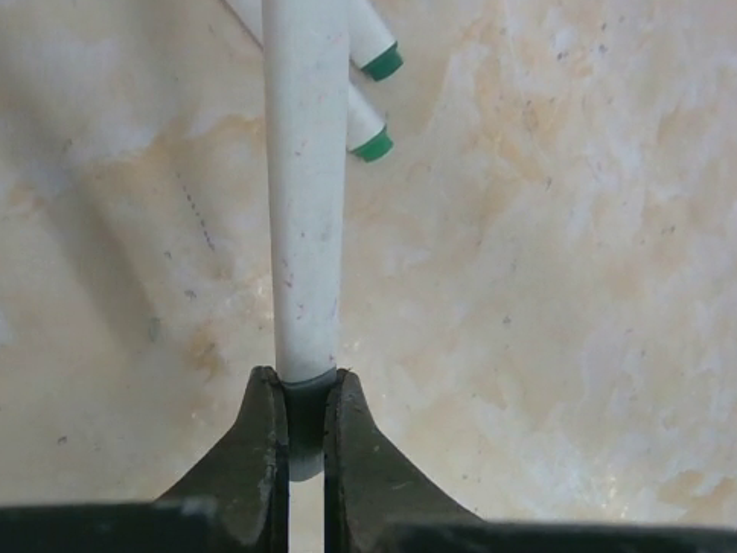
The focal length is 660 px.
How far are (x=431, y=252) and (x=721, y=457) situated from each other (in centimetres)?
17.6

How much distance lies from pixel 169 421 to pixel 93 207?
58 millimetres

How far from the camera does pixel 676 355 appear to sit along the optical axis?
0.894ft

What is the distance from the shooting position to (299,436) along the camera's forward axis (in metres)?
0.10

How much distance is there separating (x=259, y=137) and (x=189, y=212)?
2.9cm

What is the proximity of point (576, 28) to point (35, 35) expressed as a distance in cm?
17.7

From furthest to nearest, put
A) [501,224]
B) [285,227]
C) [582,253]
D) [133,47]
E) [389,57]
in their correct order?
[582,253], [501,224], [389,57], [133,47], [285,227]

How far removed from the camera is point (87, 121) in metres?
0.15

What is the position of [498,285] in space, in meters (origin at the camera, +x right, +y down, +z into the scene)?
(0.043, 0.003, 0.223)

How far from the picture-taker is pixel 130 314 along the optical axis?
0.16 meters

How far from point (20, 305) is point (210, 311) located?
47 millimetres

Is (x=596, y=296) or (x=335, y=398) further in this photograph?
(x=596, y=296)

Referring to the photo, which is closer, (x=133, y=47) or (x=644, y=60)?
(x=133, y=47)

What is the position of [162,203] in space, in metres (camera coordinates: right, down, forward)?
(-0.053, -0.019, 0.165)

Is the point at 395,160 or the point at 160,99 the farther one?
the point at 395,160

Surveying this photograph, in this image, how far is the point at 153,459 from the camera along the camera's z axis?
6.47 inches

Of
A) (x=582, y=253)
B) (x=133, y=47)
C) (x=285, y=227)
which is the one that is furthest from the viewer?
(x=582, y=253)

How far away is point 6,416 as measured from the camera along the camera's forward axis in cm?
14.6

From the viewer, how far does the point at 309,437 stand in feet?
0.33

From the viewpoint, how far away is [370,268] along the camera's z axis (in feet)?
0.65

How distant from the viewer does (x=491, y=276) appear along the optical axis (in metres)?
0.22

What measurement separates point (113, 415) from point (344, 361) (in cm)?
6.7

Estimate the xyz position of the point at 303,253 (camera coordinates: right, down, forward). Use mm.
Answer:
(-11, -4, 110)
